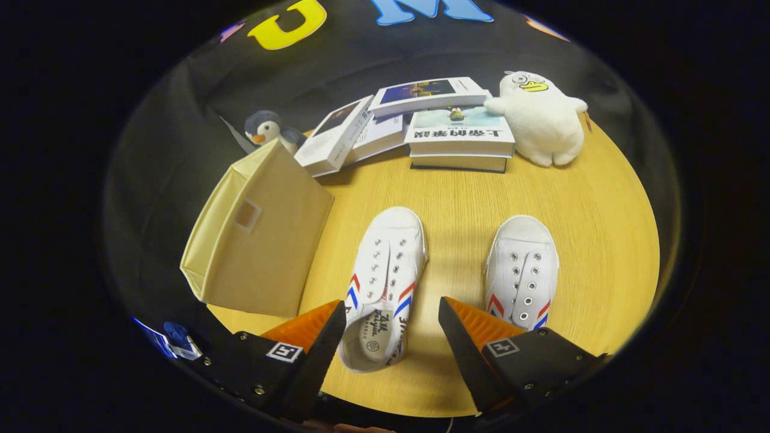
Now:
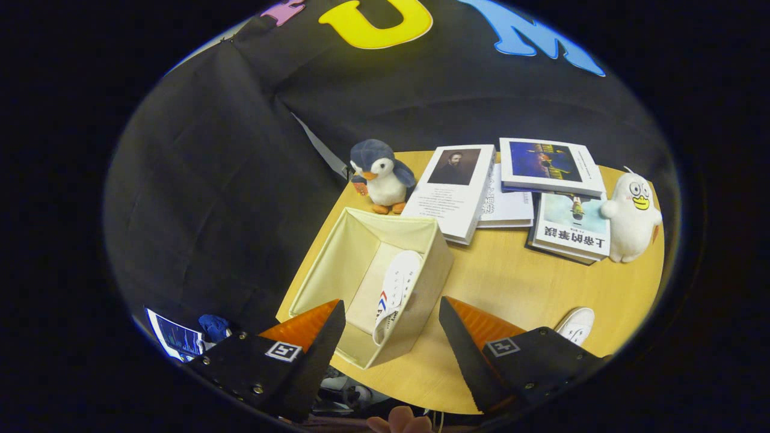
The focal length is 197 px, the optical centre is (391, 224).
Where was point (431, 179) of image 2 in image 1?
[316, 134]
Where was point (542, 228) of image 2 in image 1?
[411, 134]
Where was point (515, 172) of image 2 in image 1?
[382, 102]
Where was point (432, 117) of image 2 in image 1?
[329, 92]
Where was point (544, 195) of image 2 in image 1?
[416, 113]
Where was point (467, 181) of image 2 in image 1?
[341, 123]
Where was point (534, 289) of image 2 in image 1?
[431, 205]
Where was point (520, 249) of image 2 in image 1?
[406, 172]
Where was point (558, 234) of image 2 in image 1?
[431, 134]
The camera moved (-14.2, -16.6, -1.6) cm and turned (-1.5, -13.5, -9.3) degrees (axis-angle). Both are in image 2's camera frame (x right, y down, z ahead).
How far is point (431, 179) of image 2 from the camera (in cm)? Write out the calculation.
Same point in image 1: (316, 134)
Lens distortion: too large to triangulate
Depth by eye ≈ 46.7 cm
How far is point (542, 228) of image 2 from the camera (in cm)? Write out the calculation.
Same point in image 1: (411, 134)
Lens distortion: too large to triangulate
Depth by eye ≈ 27.4 cm
